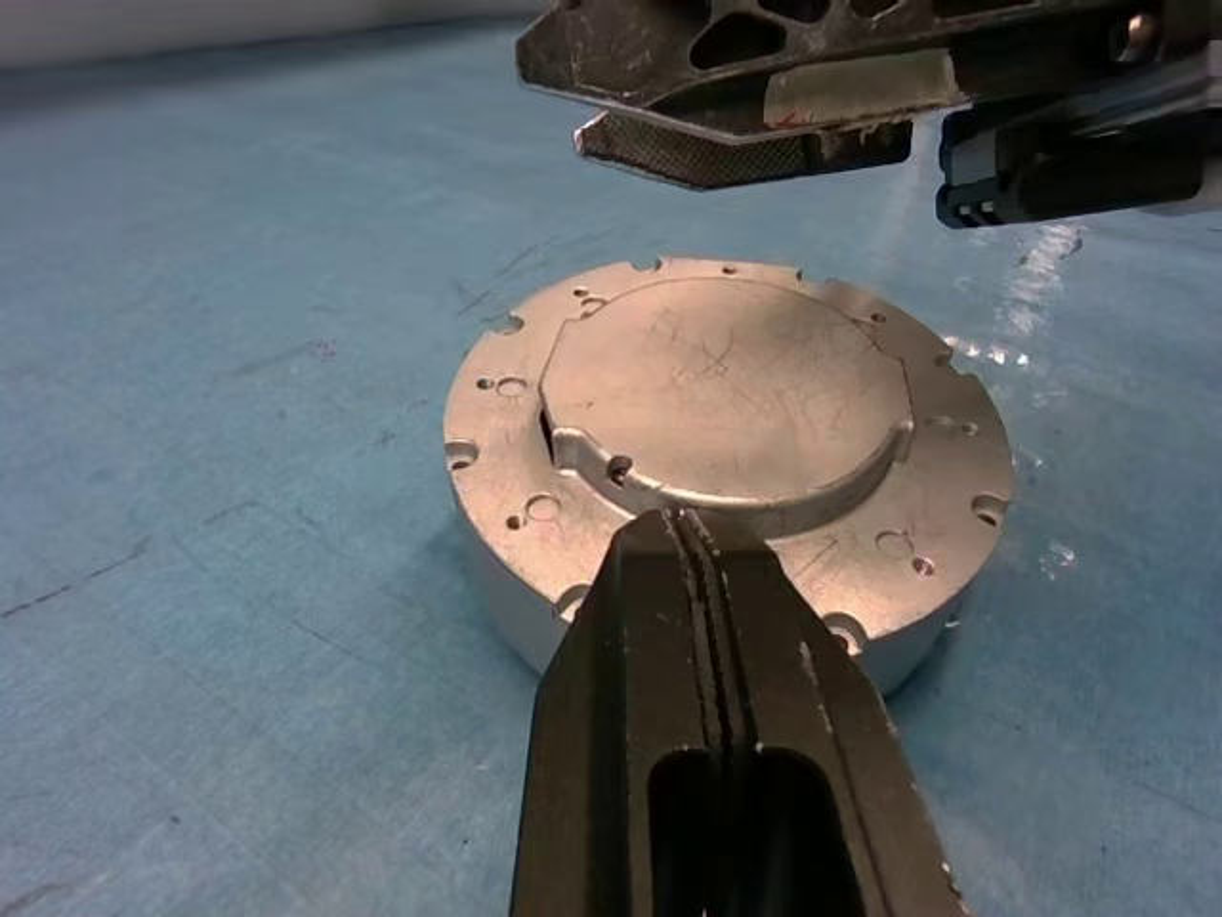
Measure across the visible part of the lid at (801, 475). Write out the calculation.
Actual size ≈ 9.2 cm
Endpoints: (445, 454), (1013, 489)
Size in the image = √((1013 - 445)² + (489 - 454)²) = 569 px
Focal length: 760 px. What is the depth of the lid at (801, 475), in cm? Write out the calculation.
Depth = focal length × actual size / size in the image = 760 × 9.2 / 569 = 12.3 cm
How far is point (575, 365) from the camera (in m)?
0.134
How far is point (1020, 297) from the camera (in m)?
0.258
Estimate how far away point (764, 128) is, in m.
0.089
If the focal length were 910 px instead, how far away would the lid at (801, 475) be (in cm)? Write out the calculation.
Depth = focal length × actual size / size in the image = 910 × 9.2 / 569 = 14.7 cm
